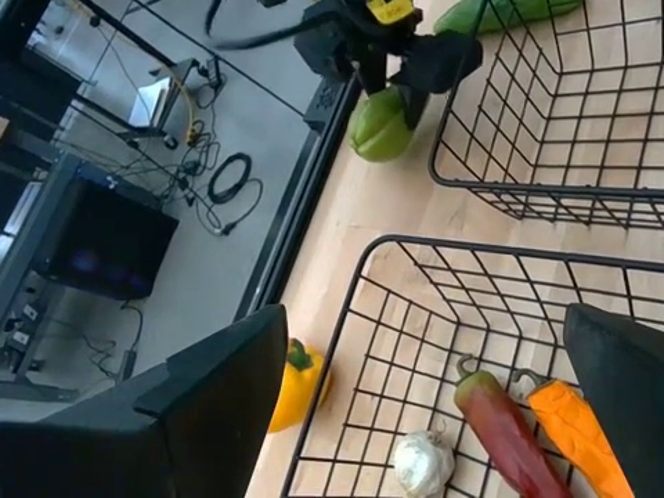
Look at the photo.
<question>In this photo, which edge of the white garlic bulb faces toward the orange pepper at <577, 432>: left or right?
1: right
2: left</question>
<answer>1: right</answer>
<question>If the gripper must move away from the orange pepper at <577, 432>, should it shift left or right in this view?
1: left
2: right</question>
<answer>1: left</answer>
